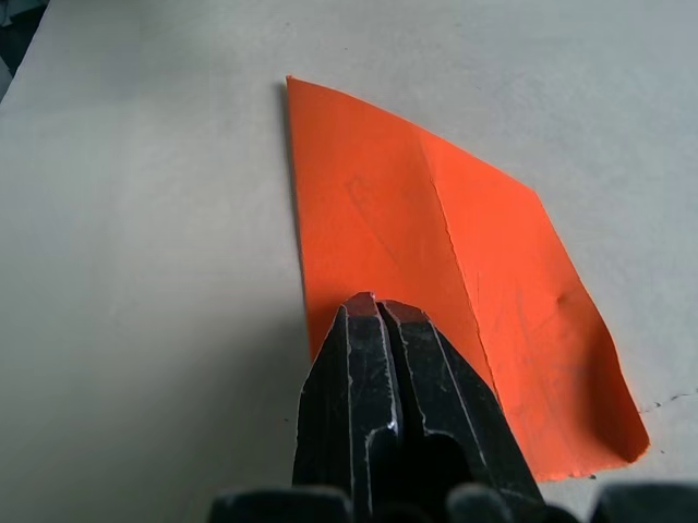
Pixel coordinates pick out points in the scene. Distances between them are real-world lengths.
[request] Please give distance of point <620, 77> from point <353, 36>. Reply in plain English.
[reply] The straight-line distance between point <620, 77> and point <353, 36> is 4.4in.
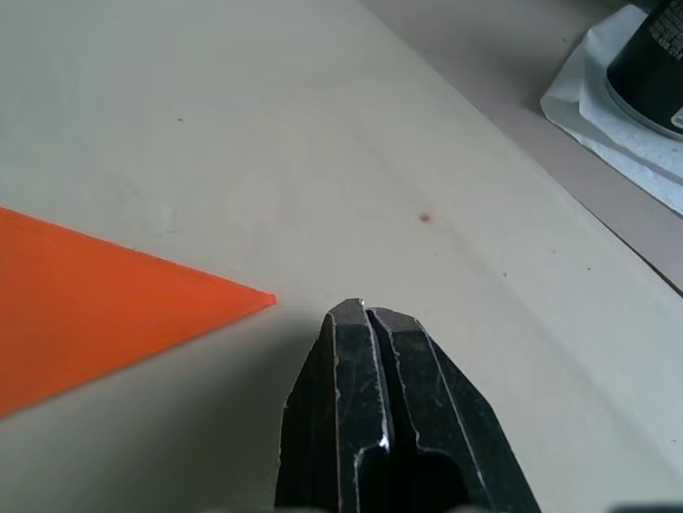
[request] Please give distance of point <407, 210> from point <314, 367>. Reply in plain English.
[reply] The straight-line distance between point <407, 210> and point <314, 367> is 2.9in.
